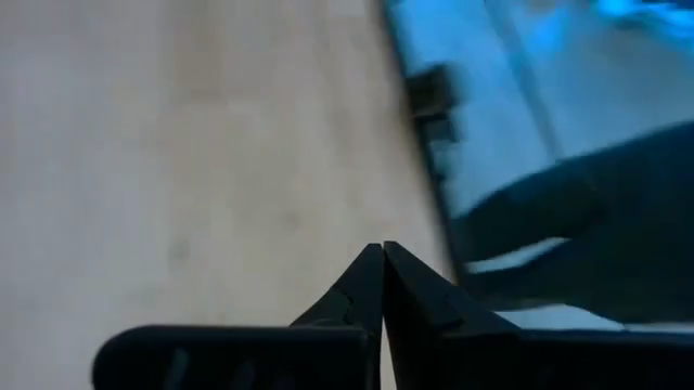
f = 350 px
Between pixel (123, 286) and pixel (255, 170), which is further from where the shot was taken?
Pixel (255, 170)
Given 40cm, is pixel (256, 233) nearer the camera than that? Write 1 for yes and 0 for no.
1
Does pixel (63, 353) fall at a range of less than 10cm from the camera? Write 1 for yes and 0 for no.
0
